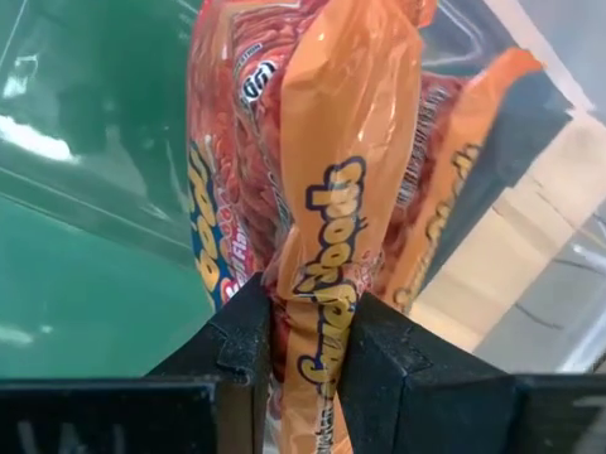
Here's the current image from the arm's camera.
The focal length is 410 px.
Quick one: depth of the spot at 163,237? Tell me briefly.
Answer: The camera is 9 inches from the spot at 163,237.
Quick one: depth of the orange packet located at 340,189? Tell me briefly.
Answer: Around 3 inches.
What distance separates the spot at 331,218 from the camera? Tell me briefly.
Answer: The camera is 3 inches from the spot at 331,218.
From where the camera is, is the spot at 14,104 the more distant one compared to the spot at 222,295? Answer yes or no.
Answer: yes
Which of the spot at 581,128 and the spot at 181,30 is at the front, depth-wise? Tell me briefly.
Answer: It looks like the spot at 181,30 is nearer.
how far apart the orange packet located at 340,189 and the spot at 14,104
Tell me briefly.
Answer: My estimate is 7 inches.
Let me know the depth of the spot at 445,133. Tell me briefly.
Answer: The depth is 5 inches.
